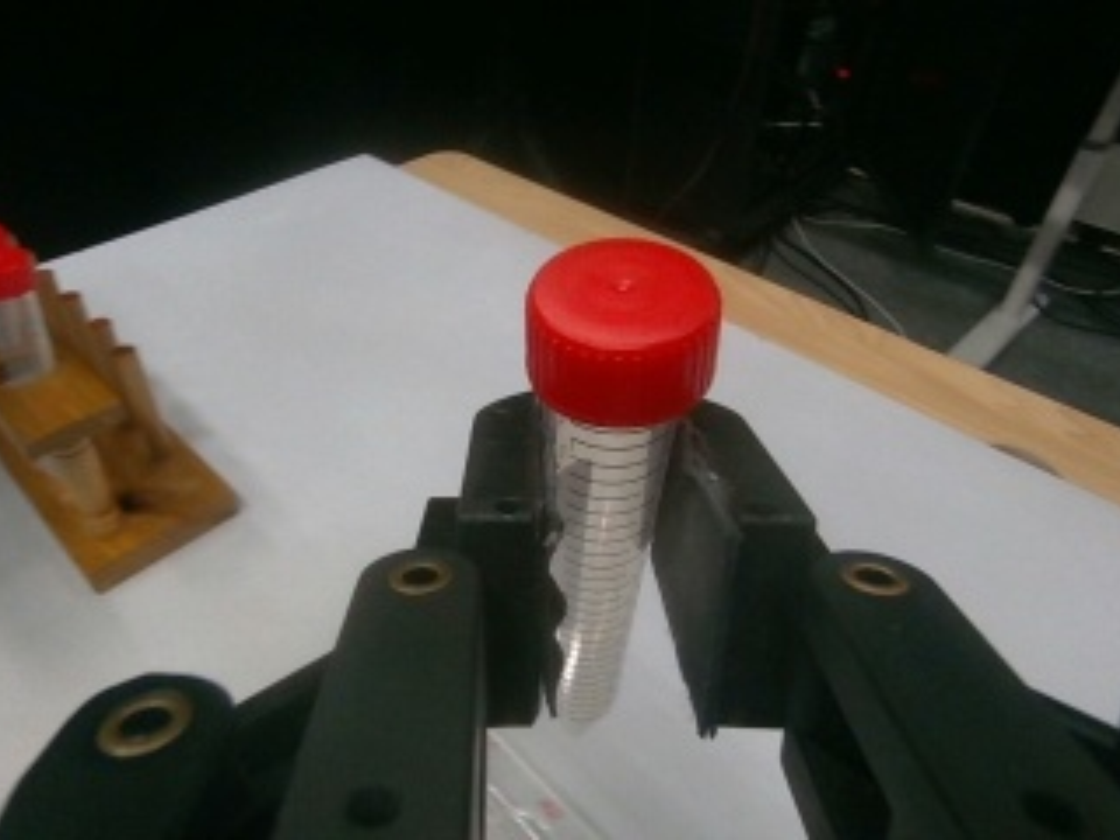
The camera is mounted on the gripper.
> Estimate the distance from the camera to the red cap.
Options: 5 cm | 6 cm | 9 cm | 13 cm
6 cm
> 3.9 cm: is the red cap wider than that?
Options: Yes | No
No
